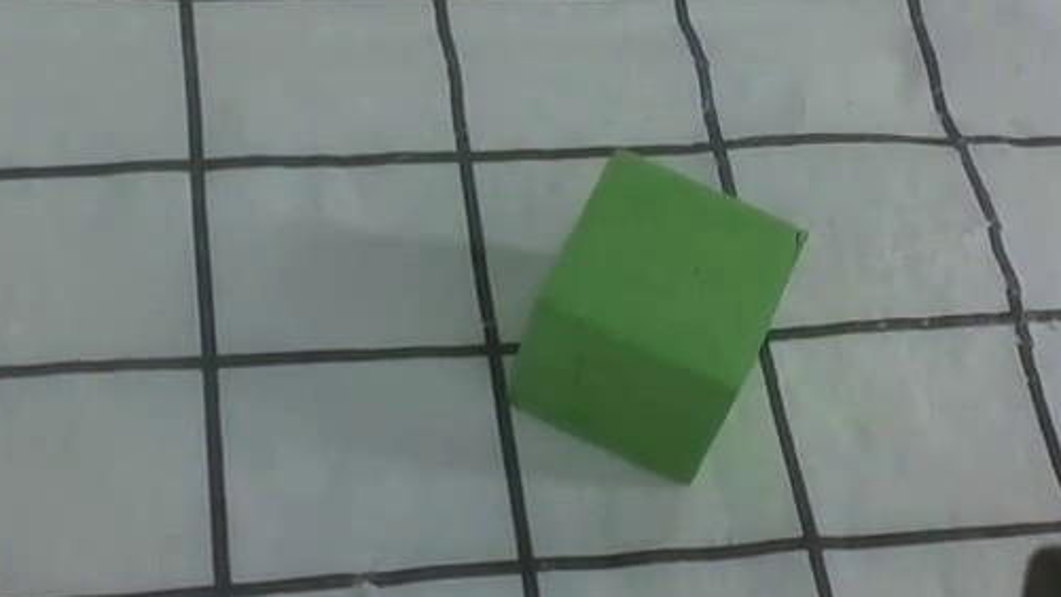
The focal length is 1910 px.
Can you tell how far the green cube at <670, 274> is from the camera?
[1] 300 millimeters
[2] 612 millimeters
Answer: [1] 300 millimeters
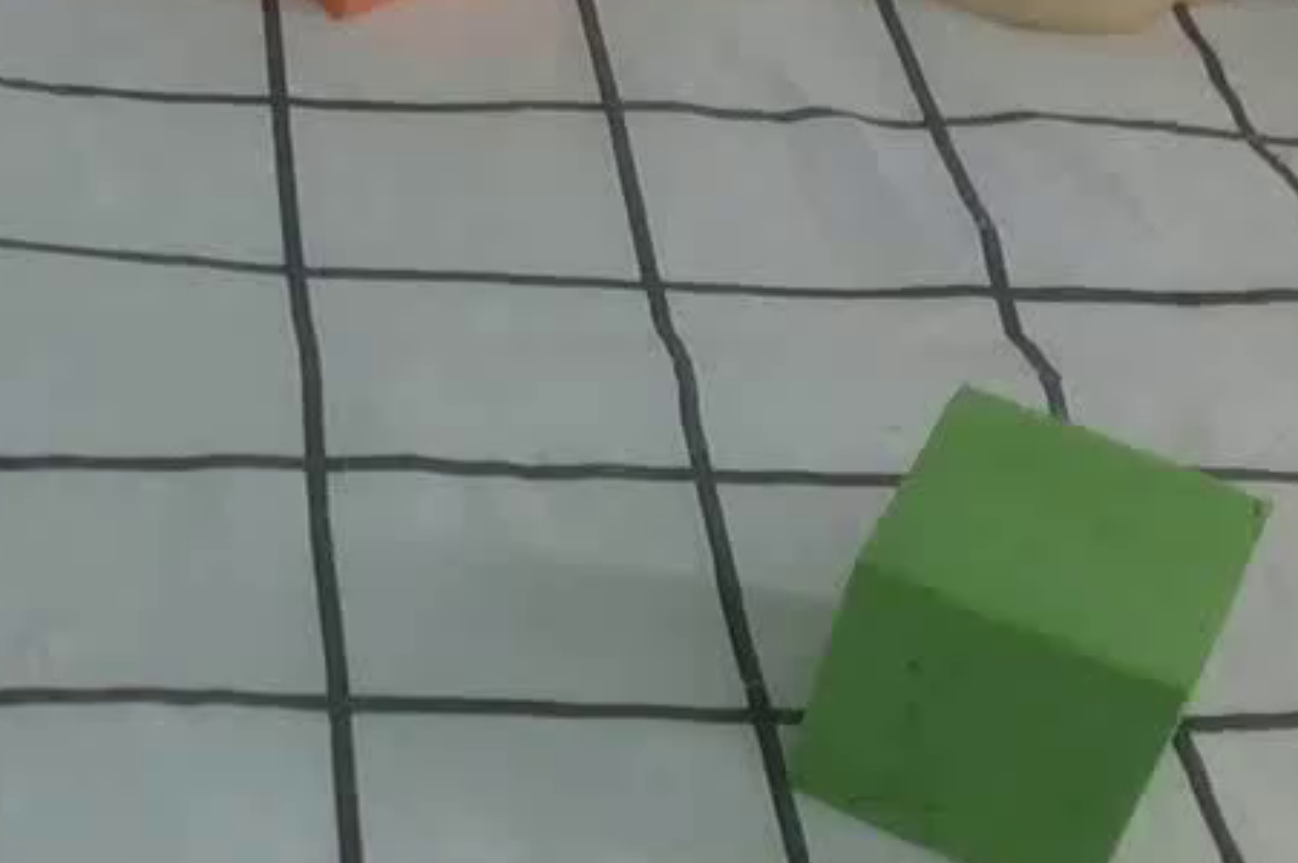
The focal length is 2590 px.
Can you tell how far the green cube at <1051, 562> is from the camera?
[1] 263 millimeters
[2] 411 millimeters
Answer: [1] 263 millimeters
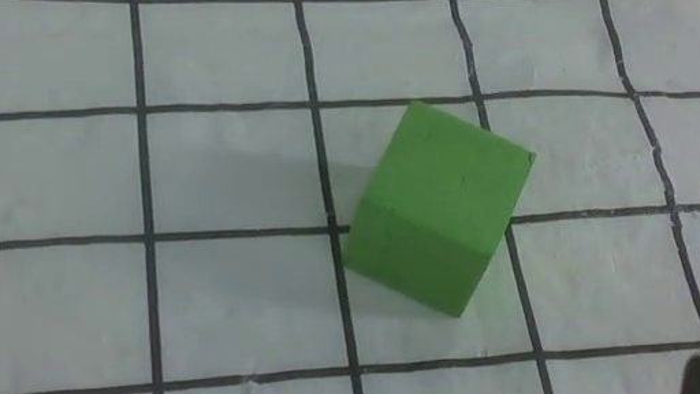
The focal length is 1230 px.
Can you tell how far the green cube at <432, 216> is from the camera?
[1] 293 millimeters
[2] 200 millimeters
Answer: [1] 293 millimeters
